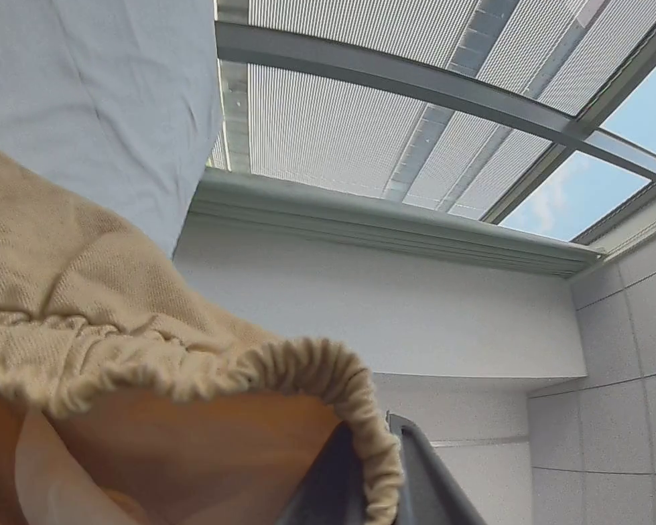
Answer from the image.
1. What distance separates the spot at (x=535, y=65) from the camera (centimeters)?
That's 115.0 cm.
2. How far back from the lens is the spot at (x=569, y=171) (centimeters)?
Roughly 164.9 cm from the viewpoint.
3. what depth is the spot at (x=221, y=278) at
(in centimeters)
I'd estimate 201.6 cm.
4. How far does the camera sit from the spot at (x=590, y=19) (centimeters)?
Looks like 89.6 cm.
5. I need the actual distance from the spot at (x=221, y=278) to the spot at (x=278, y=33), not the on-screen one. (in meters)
I get 1.347 m.
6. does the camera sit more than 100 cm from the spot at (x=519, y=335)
yes
